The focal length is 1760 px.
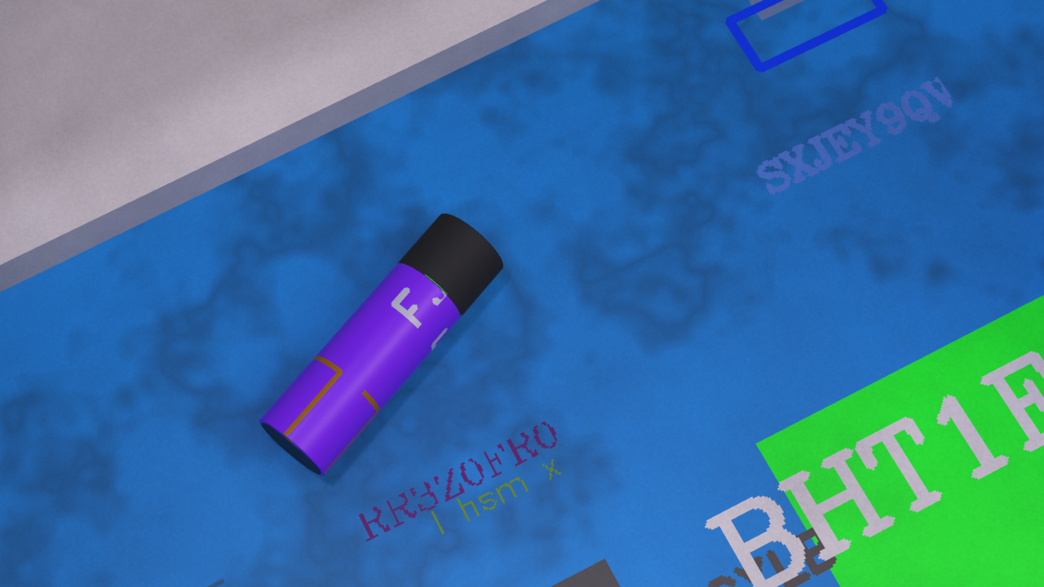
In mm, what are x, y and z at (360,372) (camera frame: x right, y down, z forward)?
(-39, 19, 425)

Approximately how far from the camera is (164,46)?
46.7cm

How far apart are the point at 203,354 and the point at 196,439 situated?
0.023 m

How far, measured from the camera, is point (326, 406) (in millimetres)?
421

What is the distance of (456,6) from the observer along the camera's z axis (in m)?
0.469

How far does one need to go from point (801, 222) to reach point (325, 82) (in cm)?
13.0

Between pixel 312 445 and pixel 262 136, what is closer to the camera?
pixel 312 445

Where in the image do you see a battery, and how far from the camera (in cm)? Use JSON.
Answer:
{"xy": [382, 343], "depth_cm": 42.7}

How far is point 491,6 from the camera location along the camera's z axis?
0.469m

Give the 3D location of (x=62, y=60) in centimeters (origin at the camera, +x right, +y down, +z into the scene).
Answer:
(-12.2, -6.2, 46.6)

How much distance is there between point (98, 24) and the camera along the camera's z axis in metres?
0.470

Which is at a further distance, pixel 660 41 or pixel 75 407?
pixel 660 41

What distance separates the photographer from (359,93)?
1.515ft

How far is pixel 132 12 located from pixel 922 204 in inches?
8.50

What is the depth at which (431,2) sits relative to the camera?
470 millimetres

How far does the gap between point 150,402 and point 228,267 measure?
41mm

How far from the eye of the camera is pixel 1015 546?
42.5 cm
